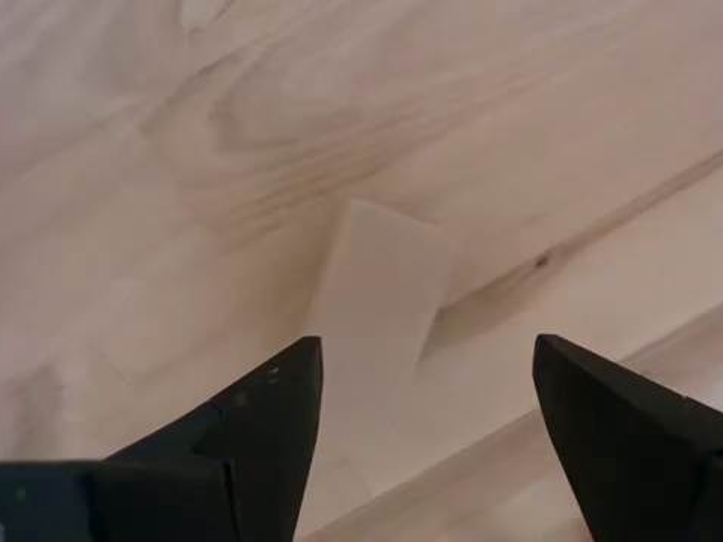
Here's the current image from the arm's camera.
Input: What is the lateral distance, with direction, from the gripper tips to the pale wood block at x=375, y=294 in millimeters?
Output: Left by 11 millimeters
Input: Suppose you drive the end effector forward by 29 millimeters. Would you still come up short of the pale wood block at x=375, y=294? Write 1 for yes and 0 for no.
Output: 1
